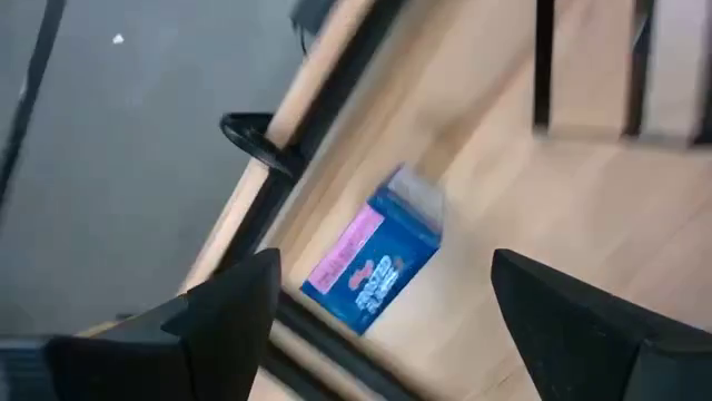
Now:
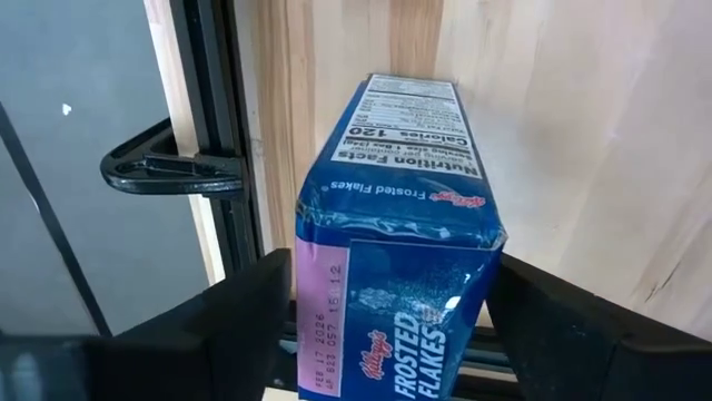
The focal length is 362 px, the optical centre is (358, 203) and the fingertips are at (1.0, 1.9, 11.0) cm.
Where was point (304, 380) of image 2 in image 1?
[316, 274]
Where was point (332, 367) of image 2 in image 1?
[335, 272]
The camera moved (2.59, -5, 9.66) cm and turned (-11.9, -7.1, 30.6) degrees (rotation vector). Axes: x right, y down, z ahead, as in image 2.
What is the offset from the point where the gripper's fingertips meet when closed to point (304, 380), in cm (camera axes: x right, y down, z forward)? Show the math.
In image 1: (316, 274)
Lens distortion: small
With the camera's turn undone = (316, 274) rotated by (11.9, 7.1, -30.6) degrees = (381, 201)
Disparity in y = 201 - 380 = -179 px
Pixels from centre = 201 - 203 = -2 px
Depth = (focal length · move down - pixels from centre · move ahead) / disparity = (362 · (-5) - (-2) · 9.66) / (-179) = (-1810 - (-19.32)) / (-179) = -1790.68 / (-179) = 10.0 cm
Right of the camera = (x - centre x) · depth / focal length = (304 - 358) · 10.0 / 362 = -1.5 cm
Down from the camera = (y - centre y) · depth / focal length = (380 - 203) · 10.0 / 362 = 4.9 cm
From the fingertips = (right, down, depth) - fingertips = (-1.5, 4.9, 10.0) - (1.0, 1.9, 11.0) = (-2.5, 3.0, -1.0) cm
Between the fingers? no
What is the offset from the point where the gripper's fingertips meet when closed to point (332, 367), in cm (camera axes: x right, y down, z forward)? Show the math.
In image 1: (335, 272)
Lens distortion: small
With the camera's turn undone = (335, 272) rotated by (11.9, 7.1, -30.6) degrees = (396, 190)
Disparity in y = 190 - 367 = -177 px
Pixels from centre = 190 - 203 = -13 px
Depth = (focal length · move down - pixels from centre · move ahead) / disparity = (362 · (-5) - (-13) · 9.66) / (-177) = (-1810 - (-125.58)) / (-177) = -1684.42 / (-177) = 9.5 cm
Right of the camera = (x - centre x) · depth / focal length = (332 - 358) · 9.5 / 362 = -0.7 cm
Down from the camera = (y - centre y) · depth / focal length = (367 - 203) · 9.5 / 362 = 4.3 cm
From the fingertips = (right, down, depth) - fingertips = (-0.7, 4.3, 9.5) - (1.0, 1.9, 11.0) = (-1.7, 2.4, -1.5) cm
Between the fingers? maybe
